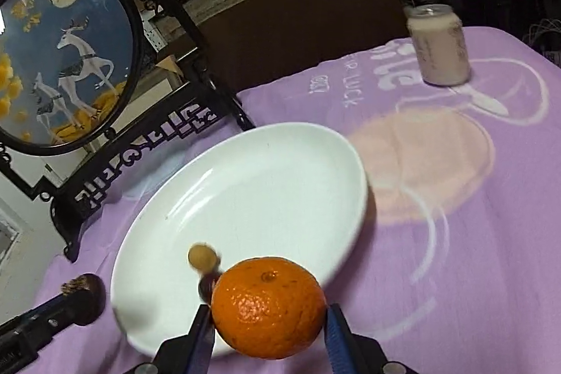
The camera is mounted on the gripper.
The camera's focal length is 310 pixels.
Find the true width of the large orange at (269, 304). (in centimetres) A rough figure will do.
Just about 4 centimetres.
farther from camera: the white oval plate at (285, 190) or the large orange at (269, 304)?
It's the white oval plate.
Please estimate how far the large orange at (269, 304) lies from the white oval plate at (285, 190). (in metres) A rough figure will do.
It's about 0.20 metres.
